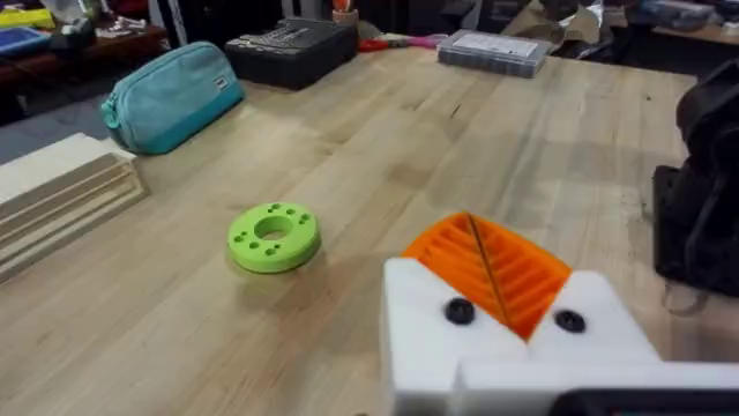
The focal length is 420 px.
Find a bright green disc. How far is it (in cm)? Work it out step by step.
Location: (273, 232)
Edge pixels: (229, 237), (319, 237)
Apparent size = 319 − 229 = 90 px
Real size ≈ 8.7 cm
Distance from the camera = focal length × real size / apparent size = 420 × 8.7 / 90 = 40.6 cm
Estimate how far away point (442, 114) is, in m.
0.662
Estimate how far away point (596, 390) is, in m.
0.107
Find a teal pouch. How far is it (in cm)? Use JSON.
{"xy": [165, 102], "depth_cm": 57.1}
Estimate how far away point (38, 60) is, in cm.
118.1
